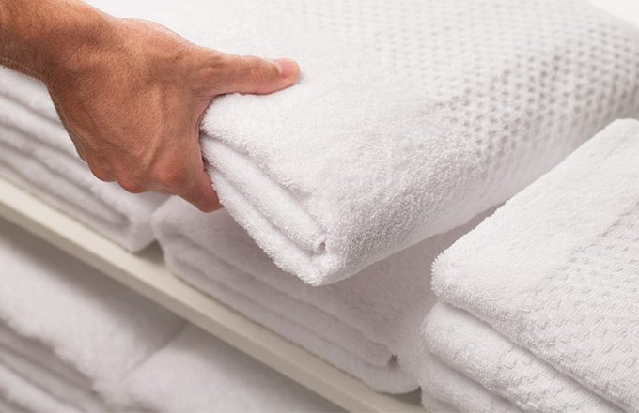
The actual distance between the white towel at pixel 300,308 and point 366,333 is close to 6.8 centimeters.
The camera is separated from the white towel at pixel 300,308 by 111.1 centimeters.
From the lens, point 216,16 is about 106.1 centimeters away.
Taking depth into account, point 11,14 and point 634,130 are 43.7 centimeters apart.
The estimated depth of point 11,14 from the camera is 98.3 centimeters.
